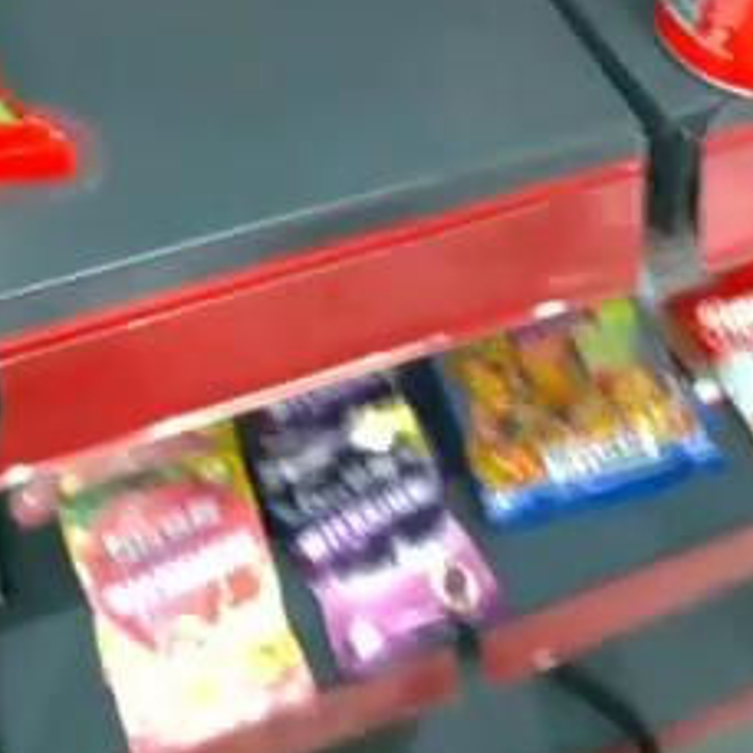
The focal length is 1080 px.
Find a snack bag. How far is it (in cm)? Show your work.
Position in the image: (166, 537)
Edges: (142, 472), (226, 728)
Size in the image = sqrt((226 - 142)**2 + (728 - 472)**2) = 269 px
True size ~ 15.8 cm
Distance from the camera = focal length * true size / size in the image = 1080 * 15.8 / 269 = 63.4 cm
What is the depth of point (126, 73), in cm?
30.8
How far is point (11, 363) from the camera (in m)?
0.263
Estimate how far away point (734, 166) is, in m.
0.309
